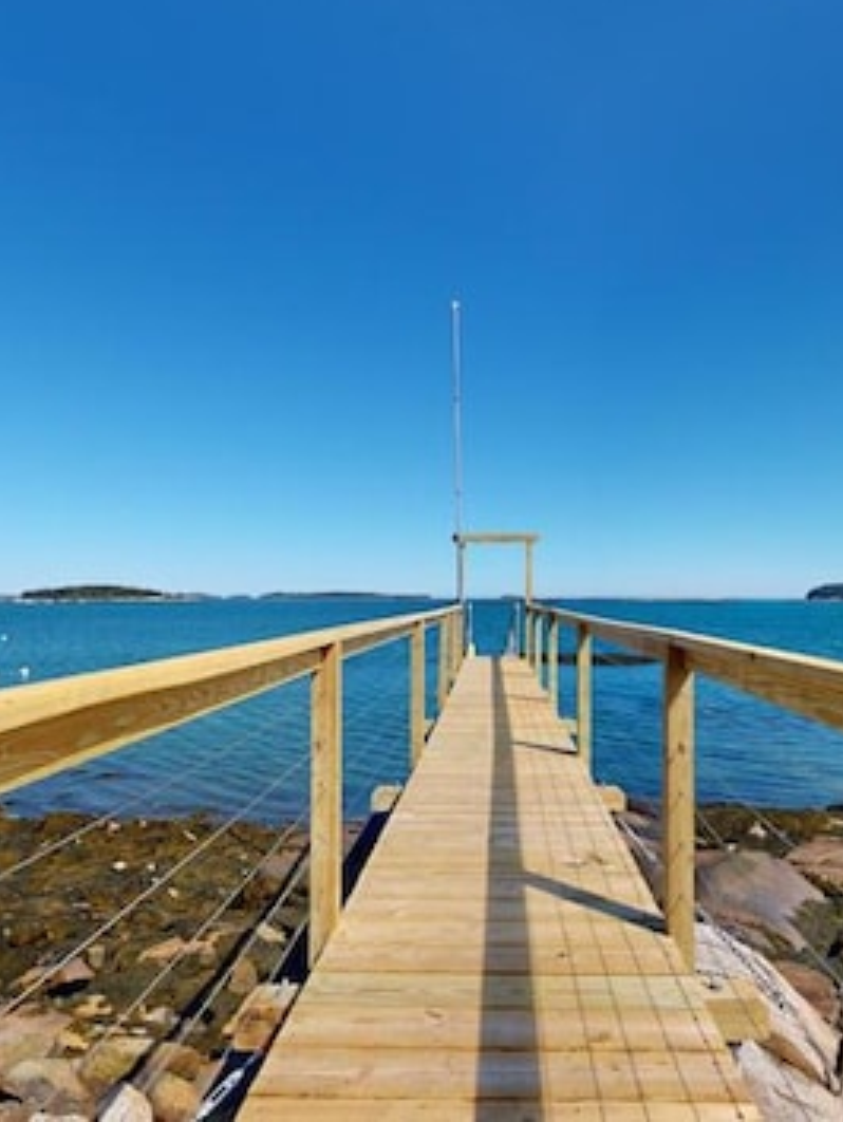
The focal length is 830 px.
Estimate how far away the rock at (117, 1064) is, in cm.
374.6
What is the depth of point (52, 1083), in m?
3.400
